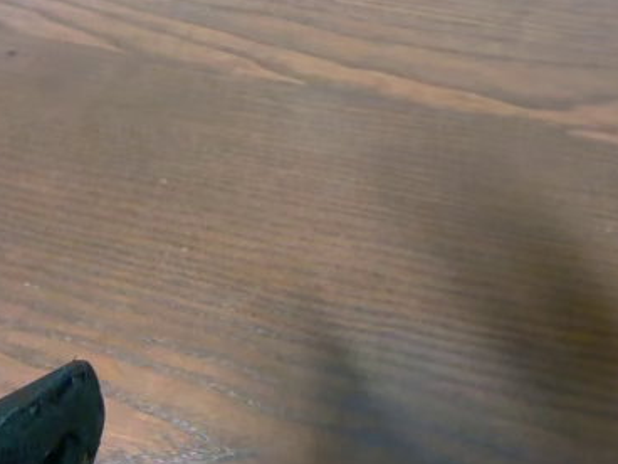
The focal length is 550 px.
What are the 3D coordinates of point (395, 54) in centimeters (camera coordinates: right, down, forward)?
(5.0, -10.1, 30.3)

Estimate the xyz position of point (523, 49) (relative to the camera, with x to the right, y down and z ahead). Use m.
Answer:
(0.125, -0.106, 0.302)

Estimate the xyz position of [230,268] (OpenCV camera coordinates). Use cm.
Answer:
(-3.1, 1.5, 23.0)

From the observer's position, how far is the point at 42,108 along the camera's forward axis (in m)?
0.29

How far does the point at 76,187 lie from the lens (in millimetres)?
257

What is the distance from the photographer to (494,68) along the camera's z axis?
0.966ft

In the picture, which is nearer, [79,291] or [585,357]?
[585,357]

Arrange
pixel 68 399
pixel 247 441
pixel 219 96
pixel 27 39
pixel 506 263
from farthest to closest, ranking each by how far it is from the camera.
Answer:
pixel 27 39
pixel 219 96
pixel 506 263
pixel 247 441
pixel 68 399

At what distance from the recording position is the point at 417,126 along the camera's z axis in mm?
271

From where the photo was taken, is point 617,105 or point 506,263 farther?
point 617,105

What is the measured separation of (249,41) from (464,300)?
19.2 cm

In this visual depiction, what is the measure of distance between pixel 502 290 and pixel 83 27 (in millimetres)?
273

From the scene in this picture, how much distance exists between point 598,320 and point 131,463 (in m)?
0.18

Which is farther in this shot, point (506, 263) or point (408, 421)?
point (506, 263)

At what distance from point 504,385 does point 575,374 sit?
2.8cm

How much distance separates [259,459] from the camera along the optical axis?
7.46 inches

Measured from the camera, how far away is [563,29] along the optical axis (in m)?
0.31

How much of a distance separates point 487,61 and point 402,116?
69mm

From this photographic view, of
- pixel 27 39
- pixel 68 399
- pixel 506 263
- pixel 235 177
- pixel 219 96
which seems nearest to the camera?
pixel 68 399

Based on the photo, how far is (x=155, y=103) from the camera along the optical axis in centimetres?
28.6

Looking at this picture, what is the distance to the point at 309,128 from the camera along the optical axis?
0.27 metres

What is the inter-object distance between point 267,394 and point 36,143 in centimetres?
16.9

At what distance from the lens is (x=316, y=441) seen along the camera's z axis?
19.1 centimetres
